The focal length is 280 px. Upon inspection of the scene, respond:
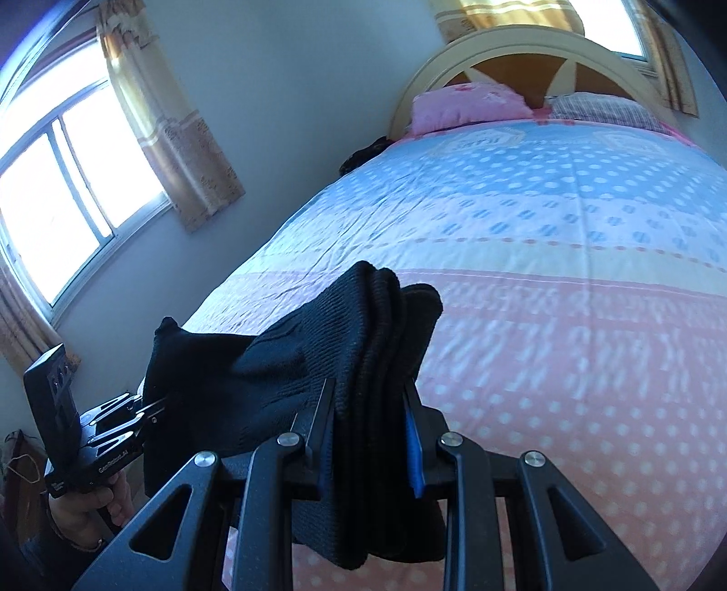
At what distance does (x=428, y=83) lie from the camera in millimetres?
1203

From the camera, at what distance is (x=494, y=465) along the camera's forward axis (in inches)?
2.55

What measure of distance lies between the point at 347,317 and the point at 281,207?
165.9 centimetres

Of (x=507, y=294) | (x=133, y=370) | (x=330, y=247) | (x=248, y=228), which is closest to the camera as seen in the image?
(x=507, y=294)

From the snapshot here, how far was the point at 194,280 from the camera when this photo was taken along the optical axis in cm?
123.0

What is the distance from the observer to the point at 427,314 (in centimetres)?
12.2

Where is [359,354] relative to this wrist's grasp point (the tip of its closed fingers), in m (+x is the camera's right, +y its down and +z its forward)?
(-0.003, -0.021, -0.023)

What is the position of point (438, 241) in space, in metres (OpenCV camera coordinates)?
(0.105, -0.101, 0.381)

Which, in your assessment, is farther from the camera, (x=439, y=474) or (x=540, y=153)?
(x=540, y=153)

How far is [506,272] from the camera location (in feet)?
0.93

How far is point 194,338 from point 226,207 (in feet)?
4.47

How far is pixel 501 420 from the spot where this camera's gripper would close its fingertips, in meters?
0.12

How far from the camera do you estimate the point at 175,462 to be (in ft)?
0.58

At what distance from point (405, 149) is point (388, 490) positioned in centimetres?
115.4

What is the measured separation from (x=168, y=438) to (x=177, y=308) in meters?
1.27

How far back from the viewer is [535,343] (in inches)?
8.32

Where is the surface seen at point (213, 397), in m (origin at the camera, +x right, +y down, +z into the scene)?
(-0.125, 0.069, 0.198)

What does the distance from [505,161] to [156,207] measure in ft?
4.96

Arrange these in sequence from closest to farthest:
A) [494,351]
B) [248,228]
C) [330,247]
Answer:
[494,351] → [330,247] → [248,228]

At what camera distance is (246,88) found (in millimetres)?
1205

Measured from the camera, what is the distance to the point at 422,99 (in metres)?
1.04

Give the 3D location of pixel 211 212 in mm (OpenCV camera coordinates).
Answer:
(-728, -476, 1116)

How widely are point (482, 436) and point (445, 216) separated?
35.8cm

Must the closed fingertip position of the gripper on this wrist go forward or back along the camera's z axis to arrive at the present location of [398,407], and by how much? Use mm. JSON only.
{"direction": "back", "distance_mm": 28}

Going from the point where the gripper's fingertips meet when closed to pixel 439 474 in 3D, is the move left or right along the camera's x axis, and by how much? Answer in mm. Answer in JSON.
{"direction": "right", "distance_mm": 19}

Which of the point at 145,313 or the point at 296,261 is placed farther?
the point at 145,313
